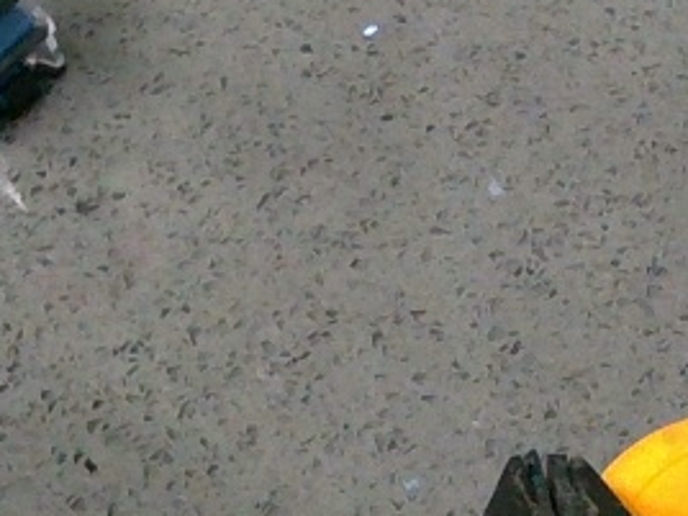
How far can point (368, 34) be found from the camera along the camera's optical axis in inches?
9.82

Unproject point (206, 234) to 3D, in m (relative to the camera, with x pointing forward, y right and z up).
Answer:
(0.222, -0.029, 0.005)

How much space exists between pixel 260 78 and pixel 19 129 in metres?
0.058

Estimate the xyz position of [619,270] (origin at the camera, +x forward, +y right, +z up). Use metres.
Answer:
(0.204, 0.056, -0.003)

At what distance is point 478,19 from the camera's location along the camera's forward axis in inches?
9.76

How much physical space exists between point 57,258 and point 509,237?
9.6cm

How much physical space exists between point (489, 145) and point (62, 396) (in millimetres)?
104

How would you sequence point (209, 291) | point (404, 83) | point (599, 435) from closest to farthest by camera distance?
point (599, 435) < point (209, 291) < point (404, 83)

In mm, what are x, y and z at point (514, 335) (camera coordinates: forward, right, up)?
(199, 34, -15)

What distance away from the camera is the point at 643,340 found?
0.195m

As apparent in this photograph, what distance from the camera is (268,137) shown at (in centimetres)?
23.5

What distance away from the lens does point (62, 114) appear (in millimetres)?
247

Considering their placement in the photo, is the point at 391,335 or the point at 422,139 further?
the point at 422,139

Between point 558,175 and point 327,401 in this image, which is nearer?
point 327,401

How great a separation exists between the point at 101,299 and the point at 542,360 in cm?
9.2

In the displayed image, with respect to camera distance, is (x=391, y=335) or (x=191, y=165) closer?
(x=391, y=335)

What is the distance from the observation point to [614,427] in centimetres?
18.6

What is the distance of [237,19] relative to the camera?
0.258 metres

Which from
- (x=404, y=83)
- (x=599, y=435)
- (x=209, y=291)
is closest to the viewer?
(x=599, y=435)

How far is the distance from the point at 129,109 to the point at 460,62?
0.258ft

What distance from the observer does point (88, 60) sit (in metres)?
0.257

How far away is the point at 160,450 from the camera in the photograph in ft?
0.642

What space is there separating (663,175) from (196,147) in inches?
4.11
